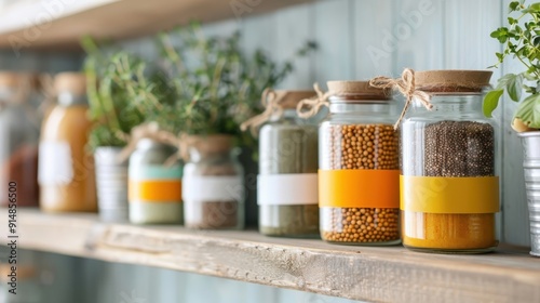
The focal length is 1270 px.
Prompt: camera to the cork lid at <451, 80> distance pls
(in mm) Use a full sentence.
Response: The camera is separated from the cork lid at <451, 80> by 985 mm.

Prompt: Would you say the blurred jar in background at <67, 149> is behind the glass jar at <448, 166>, depth-wise, from the camera's view?
Response: Yes

Prompt: The point at <368, 260> to the galvanized metal container at <111, 185>, how far (mm)? Use a full sentence.
Response: The galvanized metal container at <111, 185> lies at a distance from the point at <368, 260> of about 440 mm.

Prompt: Please tell me the depth of the galvanized metal container at <111, 185> as seen from the camera. (in mm) Use a full sentence.
Response: From where the picture was taken, the galvanized metal container at <111, 185> is about 1325 mm away.

Prompt: Would you say the mustard seed in jar at <360, 168> sits under 2500 mm away from the camera?
Response: Yes

Prompt: Which is at a greater distance from the camera, the point at <368, 260> or the point at <25, 170>? Use a full sentence.
Response: Looking at the point at <368, 260> and the point at <25, 170>, the one further back is the point at <25, 170>.

Prompt: Which is nearer to the camera, would you say: the point at <307, 178> or the point at <256, 40>? Use a full sentence.
Response: Comparing the point at <307, 178> with the point at <256, 40>, the nearer to the camera is the point at <307, 178>.

Prompt: Estimate how far the cork lid at <451, 80> lies from the glass jar at <448, 166> in the physical scene. (in mm) Use a full sentence.
Response: Measured point to point, the glass jar at <448, 166> and the cork lid at <451, 80> are 67 mm apart.

